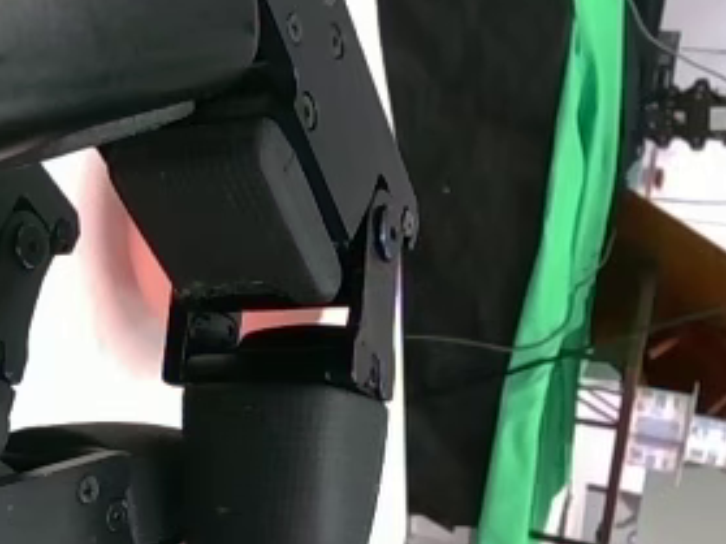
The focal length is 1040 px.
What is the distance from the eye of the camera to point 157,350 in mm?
428

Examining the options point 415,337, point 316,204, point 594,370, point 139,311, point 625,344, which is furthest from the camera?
point 594,370

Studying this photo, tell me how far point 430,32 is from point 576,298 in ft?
1.181

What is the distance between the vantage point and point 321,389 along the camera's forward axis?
136mm

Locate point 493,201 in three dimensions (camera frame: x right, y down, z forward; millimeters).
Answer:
(119, -64, 981)

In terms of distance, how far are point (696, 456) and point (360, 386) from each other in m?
1.065

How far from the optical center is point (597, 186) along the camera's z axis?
108.8 cm

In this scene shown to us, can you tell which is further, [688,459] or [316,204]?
[688,459]

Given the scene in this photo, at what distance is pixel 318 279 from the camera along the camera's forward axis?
0.132 m

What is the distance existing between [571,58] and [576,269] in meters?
0.259

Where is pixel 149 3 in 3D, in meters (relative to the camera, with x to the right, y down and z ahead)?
(-0.018, -0.022, 0.086)

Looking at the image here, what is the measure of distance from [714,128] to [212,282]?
4.299 feet

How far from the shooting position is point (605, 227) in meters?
1.201

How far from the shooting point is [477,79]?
936 millimetres

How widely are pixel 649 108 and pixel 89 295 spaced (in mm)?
1187

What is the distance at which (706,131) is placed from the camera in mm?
1357

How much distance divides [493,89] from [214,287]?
0.825 metres

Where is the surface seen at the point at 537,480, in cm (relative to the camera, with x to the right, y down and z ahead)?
(18.7, 22.6, 112.2)

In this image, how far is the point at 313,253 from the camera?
0.131 metres

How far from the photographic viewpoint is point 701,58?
204.8 cm

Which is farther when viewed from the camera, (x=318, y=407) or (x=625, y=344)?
(x=625, y=344)

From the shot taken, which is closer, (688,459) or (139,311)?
(139,311)

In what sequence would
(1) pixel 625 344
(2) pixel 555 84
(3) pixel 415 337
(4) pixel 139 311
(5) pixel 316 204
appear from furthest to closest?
(1) pixel 625 344, (3) pixel 415 337, (2) pixel 555 84, (4) pixel 139 311, (5) pixel 316 204
